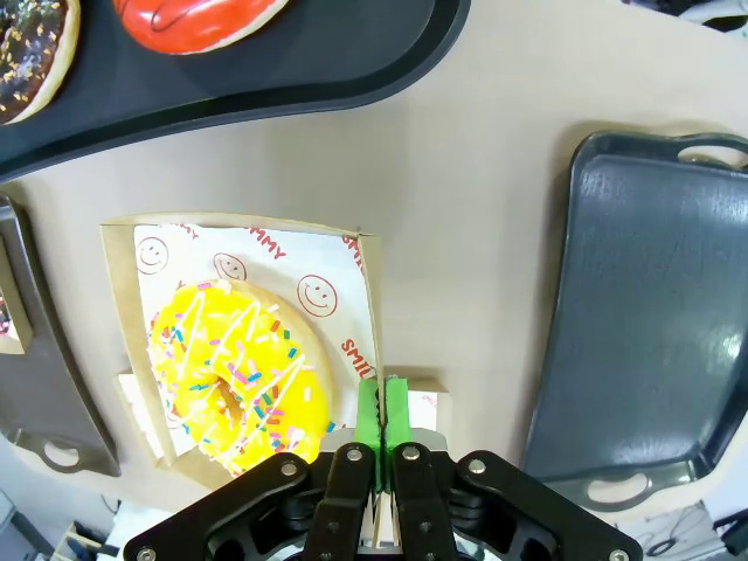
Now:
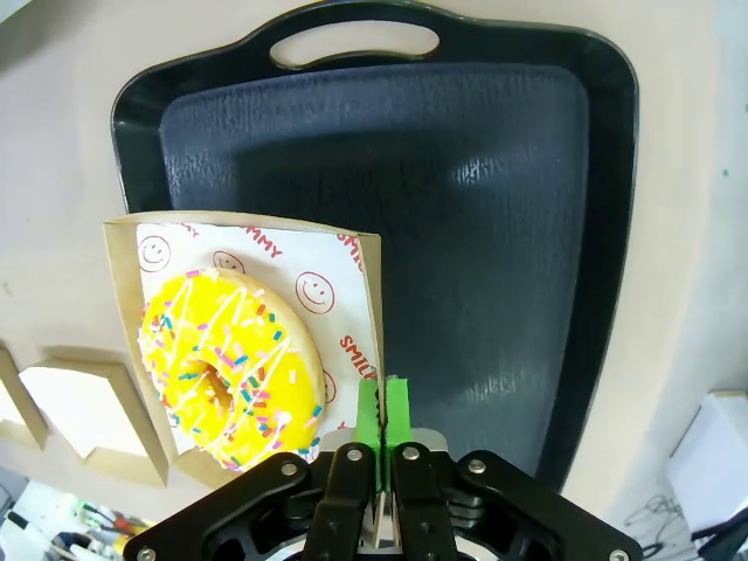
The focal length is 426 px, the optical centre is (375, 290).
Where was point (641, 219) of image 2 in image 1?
out of view
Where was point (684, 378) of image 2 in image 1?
hidden
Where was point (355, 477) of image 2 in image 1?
on the gripper
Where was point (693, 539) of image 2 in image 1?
[715, 528]
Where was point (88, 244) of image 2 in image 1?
[452, 264]
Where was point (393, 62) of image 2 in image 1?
[723, 168]
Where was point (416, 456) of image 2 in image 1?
on the gripper
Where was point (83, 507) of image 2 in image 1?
hidden
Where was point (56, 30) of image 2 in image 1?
[459, 39]
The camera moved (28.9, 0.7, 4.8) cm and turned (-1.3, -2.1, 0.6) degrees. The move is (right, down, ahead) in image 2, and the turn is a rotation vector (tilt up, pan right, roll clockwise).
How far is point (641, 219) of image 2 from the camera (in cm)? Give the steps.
In image 1: out of view, so can't triangulate
Depth by eye ≈ 22.5 cm
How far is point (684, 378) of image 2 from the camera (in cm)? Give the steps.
In image 1: hidden, so can't triangulate
Depth by eye ≈ 125.1 cm
